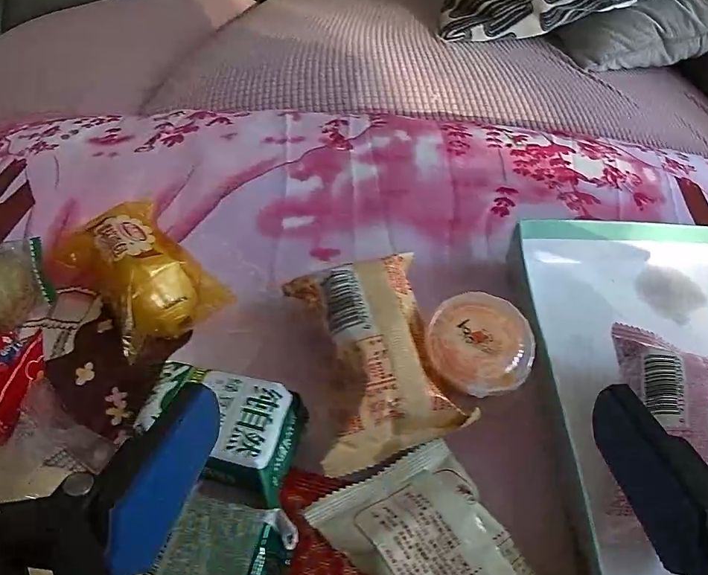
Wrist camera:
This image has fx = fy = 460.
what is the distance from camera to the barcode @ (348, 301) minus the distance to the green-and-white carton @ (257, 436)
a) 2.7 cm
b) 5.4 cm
a
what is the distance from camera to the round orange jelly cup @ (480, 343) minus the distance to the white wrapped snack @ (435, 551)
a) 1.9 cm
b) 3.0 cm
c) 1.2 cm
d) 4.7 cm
d
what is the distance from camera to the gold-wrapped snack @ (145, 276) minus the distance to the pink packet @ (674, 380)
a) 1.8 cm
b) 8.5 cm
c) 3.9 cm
c
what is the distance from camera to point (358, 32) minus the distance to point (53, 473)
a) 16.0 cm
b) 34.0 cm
b
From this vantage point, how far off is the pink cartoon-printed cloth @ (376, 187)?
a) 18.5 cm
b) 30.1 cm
b
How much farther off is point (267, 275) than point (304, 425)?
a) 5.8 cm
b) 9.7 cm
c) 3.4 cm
a
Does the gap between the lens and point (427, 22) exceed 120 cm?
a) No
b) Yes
a
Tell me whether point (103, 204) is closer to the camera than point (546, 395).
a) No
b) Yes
a
